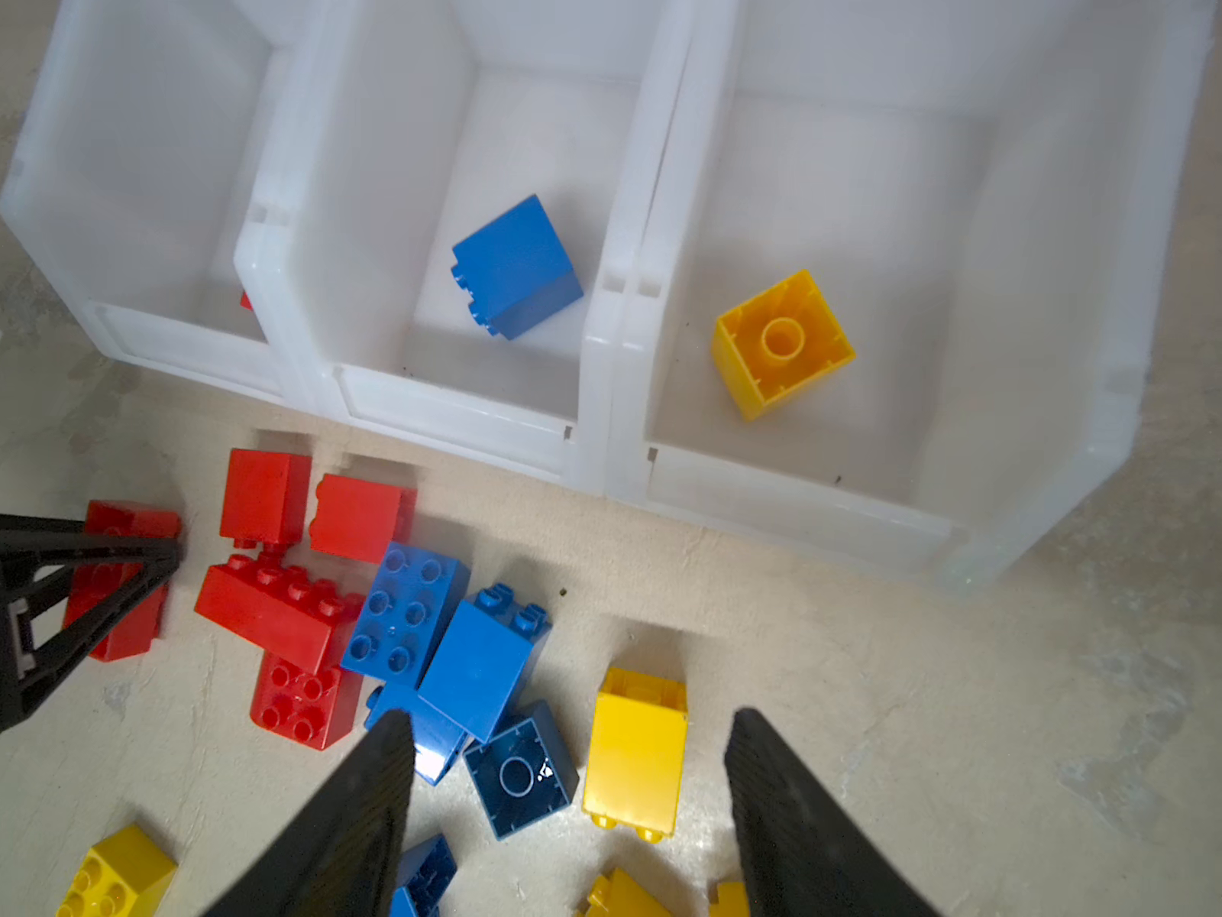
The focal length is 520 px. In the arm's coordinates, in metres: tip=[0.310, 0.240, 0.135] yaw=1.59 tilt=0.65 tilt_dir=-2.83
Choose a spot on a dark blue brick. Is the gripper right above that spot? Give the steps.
Dark blue brick: pixel (520, 774)
Going straight down, the gripper lands at: (629, 628)
Gap right in the picture ≈ -0.041 m
Gap up in the picture ≈ -0.048 m
Picture right, in the arm's axes = (cos(yaw), sin(yaw)) = (cos(1.59), sin(1.59)) = (-0.019, 1.000)
Picture up, in the arm's axes = (-sin(yaw), cos(yaw)) = (-1.000, -0.019)
Move = gap right × picture right + gap up × picture up = -0.041 × (-0.019, 1.000) + (-0.048) × (-1.000, -0.019) = (0.049, -0.040) m
New position = tip + move = (0.310, 0.240) + (0.049, -0.040) = (0.359, 0.200) m
Length of the move = √(0.049² + (-0.040)²) = 0.063 m
Lined up (within 0.02 m)? 0.063 ≥ 0.02, so no
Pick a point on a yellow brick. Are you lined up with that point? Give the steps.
Yellow brick: pixel (636, 746)
Going straight down, the gripper lands at: (629, 628)
Gap right in the picture ≈ 0.004 m
Gap up in the picture ≈ -0.031 m
Picture right, in the arm's axes = (cos(yaw), sin(yaw)) = (cos(1.59), sin(1.59)) = (-0.019, 1.000)
Picture up, in the arm's axes = (-sin(yaw), cos(yaw)) = (-1.000, -0.019)
Move = gap right × picture right + gap up × picture up = 0.004 × (-0.019, 1.000) + (-0.031) × (-1.000, -0.019) = (0.031, 0.005) m
New position = tip + move = (0.310, 0.240) + (0.031, 0.005) = (0.341, 0.245) m
Length of the move = √(0.031² + 0.005²) = 0.031 m
Lined up (within 0.02 m)? 0.031 ≥ 0.02, so no
